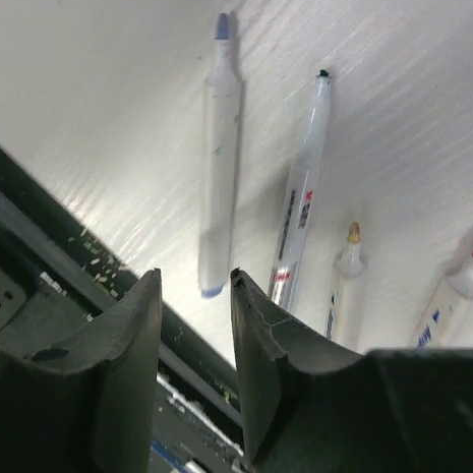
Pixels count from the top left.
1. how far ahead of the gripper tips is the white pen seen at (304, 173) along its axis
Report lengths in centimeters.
2
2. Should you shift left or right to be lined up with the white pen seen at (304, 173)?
right
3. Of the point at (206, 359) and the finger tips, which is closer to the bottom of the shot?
the point at (206, 359)
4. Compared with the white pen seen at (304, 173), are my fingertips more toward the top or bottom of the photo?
bottom
